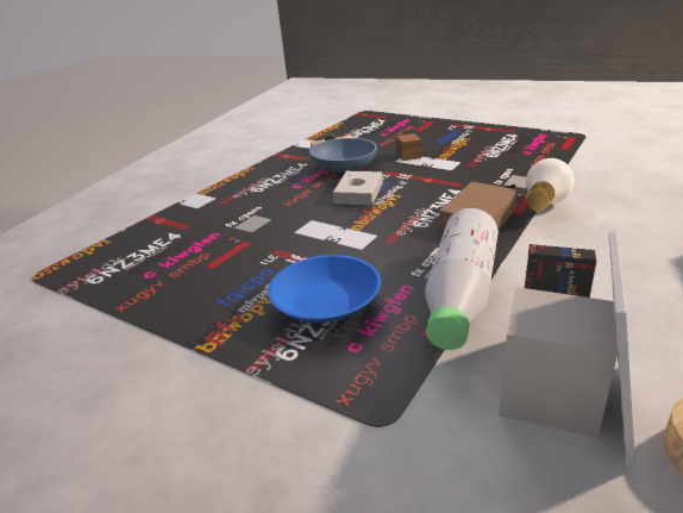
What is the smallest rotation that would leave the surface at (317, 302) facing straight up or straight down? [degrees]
0
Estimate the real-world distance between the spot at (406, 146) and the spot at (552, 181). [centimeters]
24.1
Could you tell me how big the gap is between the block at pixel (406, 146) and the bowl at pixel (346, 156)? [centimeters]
3.6
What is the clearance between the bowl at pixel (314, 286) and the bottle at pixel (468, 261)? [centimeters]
4.0
